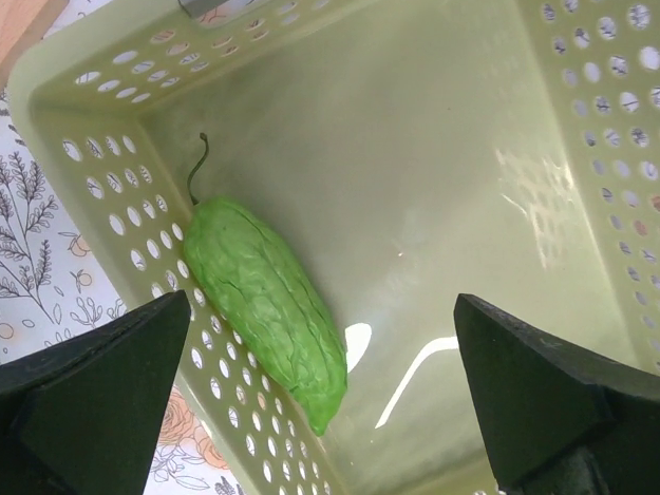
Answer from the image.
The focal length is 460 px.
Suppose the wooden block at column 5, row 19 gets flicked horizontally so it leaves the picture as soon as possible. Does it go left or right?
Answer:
left
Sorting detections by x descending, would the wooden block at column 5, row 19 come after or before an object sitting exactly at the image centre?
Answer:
after
